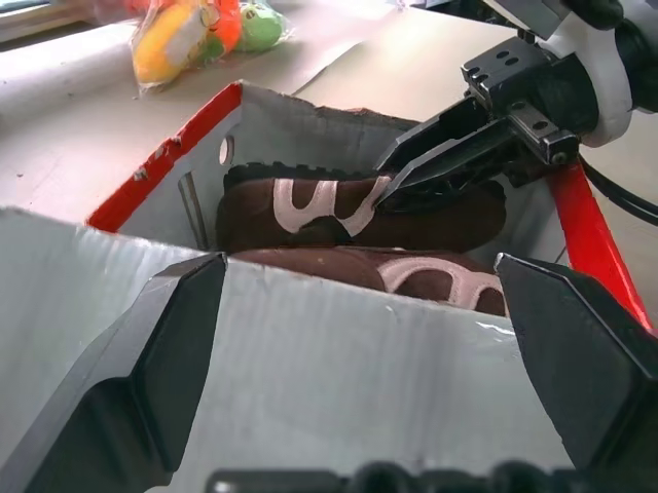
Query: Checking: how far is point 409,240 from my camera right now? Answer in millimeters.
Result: roughly 193 millimeters
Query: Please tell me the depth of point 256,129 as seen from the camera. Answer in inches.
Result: roughly 9.0 inches
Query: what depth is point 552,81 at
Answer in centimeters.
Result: roughly 17.1 centimeters
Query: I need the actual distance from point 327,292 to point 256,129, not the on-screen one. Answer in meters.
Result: roughly 0.142 meters
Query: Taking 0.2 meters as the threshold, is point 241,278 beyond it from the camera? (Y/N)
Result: N
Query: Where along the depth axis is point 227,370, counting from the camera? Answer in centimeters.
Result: roughly 10.8 centimeters
